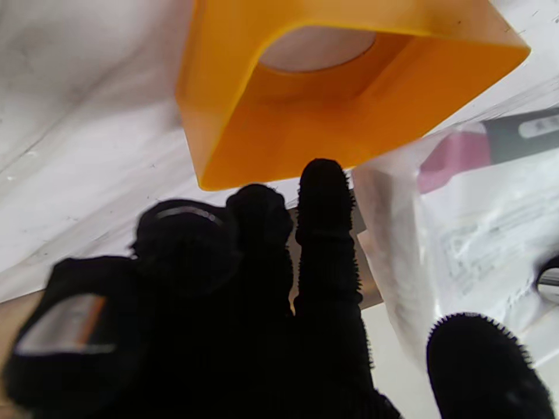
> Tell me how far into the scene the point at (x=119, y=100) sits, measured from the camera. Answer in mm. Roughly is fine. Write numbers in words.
One hundred seventy millimetres
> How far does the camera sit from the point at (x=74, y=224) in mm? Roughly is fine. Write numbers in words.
Two hundred eighty-seven millimetres
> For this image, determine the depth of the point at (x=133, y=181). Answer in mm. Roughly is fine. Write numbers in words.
Two hundred fifty-seven millimetres
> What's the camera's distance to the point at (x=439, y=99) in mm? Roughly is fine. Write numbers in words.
Two hundred nineteen millimetres
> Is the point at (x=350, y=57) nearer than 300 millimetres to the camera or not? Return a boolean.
True
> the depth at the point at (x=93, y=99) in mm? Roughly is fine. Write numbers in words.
One hundred sixty-two millimetres
